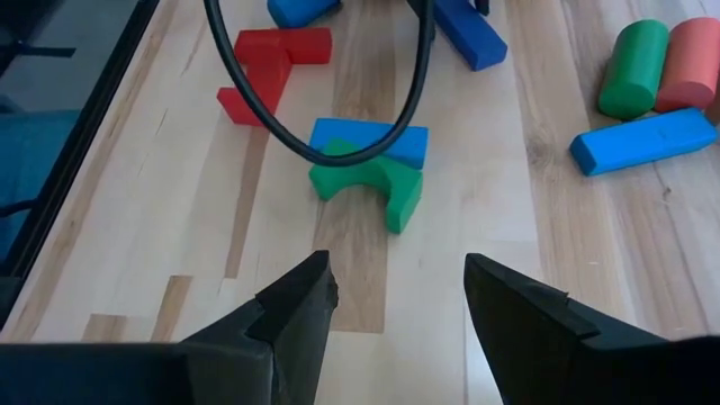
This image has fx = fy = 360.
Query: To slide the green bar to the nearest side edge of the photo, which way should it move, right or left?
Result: right
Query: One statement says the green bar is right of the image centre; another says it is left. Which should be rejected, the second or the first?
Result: the second
